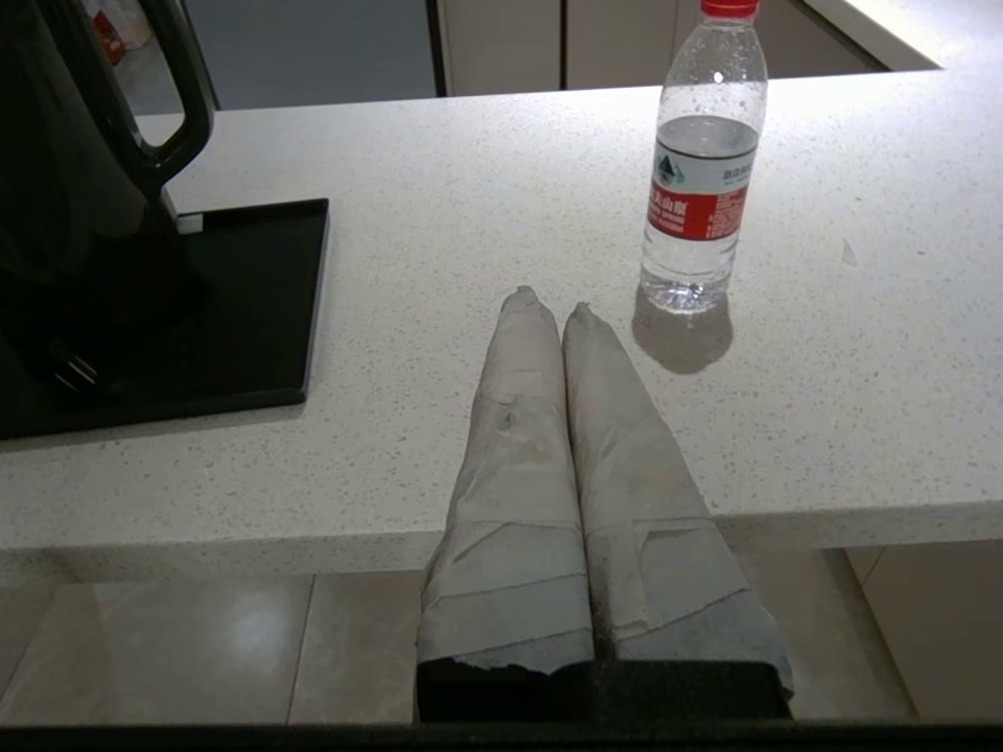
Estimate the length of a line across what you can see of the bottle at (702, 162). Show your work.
Actual span ≈ 5.9 cm
Edges: (653, 156), (753, 169)
Span in pixels = √((753 - 653)² + (169 - 156)²) = 101 px
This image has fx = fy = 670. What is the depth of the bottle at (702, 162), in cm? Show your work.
Depth = focal length · actual span / span in pixels = 670 · 5.9 / 101 = 39.1 cm
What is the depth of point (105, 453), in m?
0.401
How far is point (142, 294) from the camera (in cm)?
47.2
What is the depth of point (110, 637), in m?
1.124
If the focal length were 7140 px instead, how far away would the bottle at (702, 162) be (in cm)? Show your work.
Depth = focal length · actual span / span in pixels = 7140 · 5.9 / 101 = 417.1 cm
